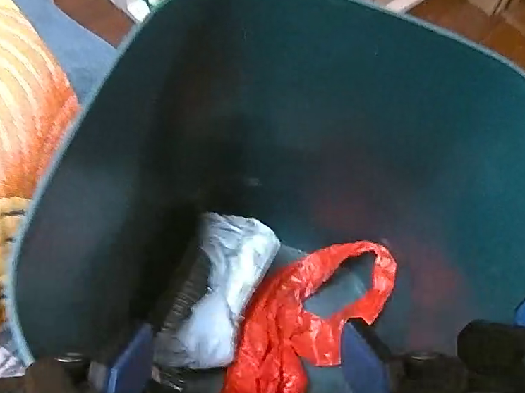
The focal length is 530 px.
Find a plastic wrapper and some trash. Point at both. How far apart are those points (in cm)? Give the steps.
Plastic wrapper: pixel (196, 334), depth ~ 38.4 cm
Trash: pixel (267, 379), depth ~ 38.5 cm
Gap across the image ~ 6.3 cm
Depth gap = 38.5 - 38.4 = 0.1 cm
Distance = sqrt(gap across the image**2 + depth gap**2) = sqrt(6.3**2 + 0.1**2) = 6.3 cm
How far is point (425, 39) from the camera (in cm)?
26.3
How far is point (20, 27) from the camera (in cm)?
30.1
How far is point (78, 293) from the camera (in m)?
0.232
